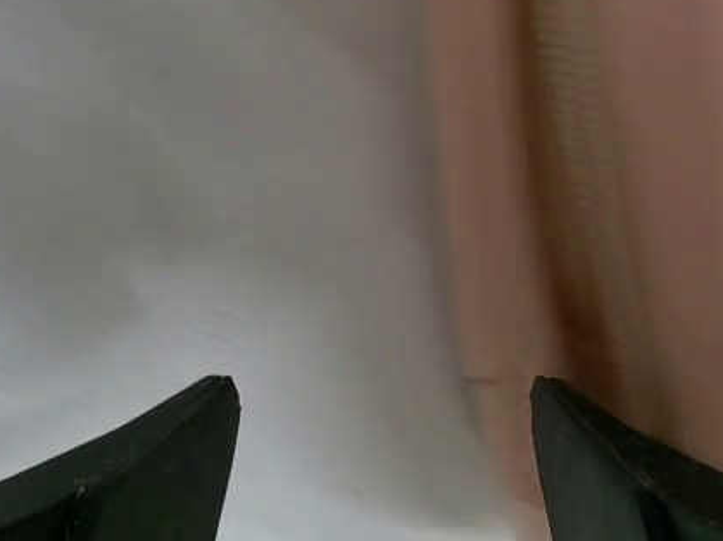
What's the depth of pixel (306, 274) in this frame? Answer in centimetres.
19.7 centimetres
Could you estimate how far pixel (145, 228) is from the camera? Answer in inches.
6.7 inches
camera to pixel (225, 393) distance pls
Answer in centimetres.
14.0 centimetres
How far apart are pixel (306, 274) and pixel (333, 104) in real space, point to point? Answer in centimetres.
4.9 centimetres
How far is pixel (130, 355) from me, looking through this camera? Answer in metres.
0.171 metres
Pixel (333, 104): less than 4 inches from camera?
no
